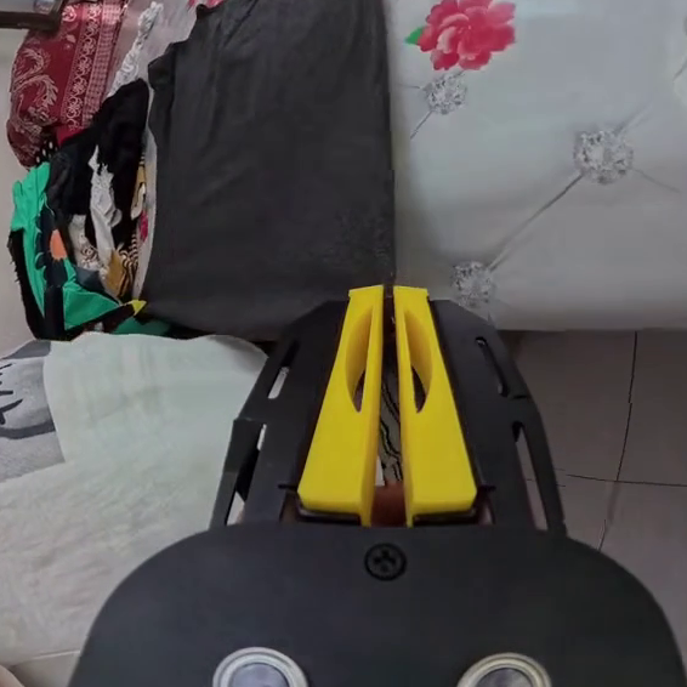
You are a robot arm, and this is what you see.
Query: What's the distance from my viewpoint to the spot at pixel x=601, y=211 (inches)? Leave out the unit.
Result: 5.9
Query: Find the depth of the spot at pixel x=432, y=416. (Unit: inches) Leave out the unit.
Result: 3.0
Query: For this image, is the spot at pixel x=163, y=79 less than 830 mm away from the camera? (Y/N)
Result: Y
